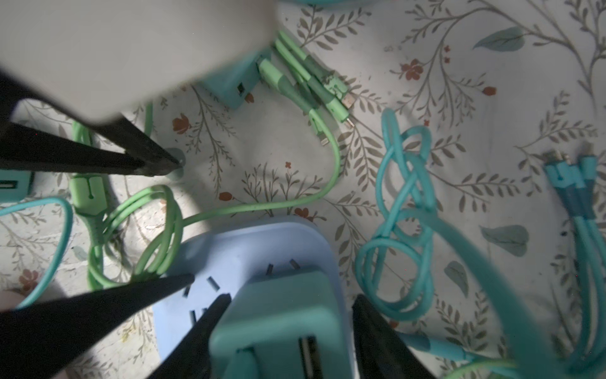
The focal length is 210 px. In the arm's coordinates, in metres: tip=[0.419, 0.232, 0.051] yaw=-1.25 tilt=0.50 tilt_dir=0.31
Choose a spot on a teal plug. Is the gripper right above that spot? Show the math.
Teal plug: at (278, 321)
Going straight down, the gripper lands at: (290, 305)
Gap right in the picture ≈ -0.003 m
Gap up in the picture ≈ 0.012 m, ignoring height (the point only appears below the landing spot because of the viewpoint)
Picture right, in the arm's axes = (cos(yaw), sin(yaw)) = (cos(-1.25), sin(-1.25)) = (0.315, -0.949)
Picture up, in the arm's axes = (-sin(yaw), cos(yaw)) = (0.949, 0.315)
Move = gap right · picture right + gap up · picture up = -0.003 · (0.315, -0.949) + 0.012 · (0.949, 0.315) = (0.010, 0.007) m
New position = tip + move = (0.419, 0.232) + (0.010, 0.007) = (0.429, 0.239) m
Distance to move = √(0.010² + 0.007²) = 0.012 m
Lined up (within 0.02 m)? 0.012 < 0.02, so yes
